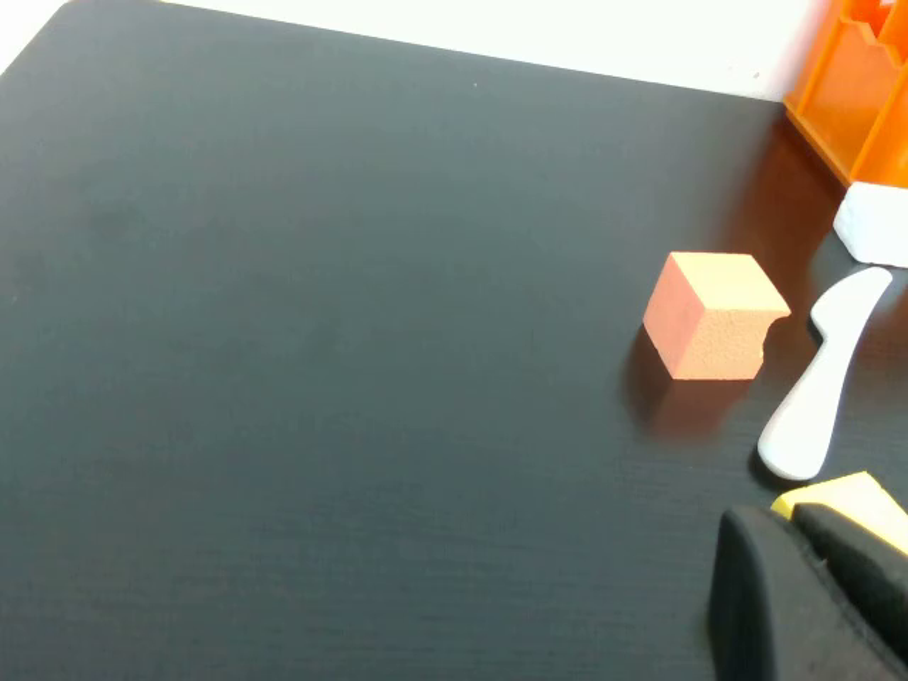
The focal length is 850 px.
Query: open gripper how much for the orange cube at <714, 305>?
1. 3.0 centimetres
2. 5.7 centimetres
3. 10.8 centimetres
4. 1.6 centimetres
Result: 2.
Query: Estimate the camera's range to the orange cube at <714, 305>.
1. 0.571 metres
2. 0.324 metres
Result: 2.
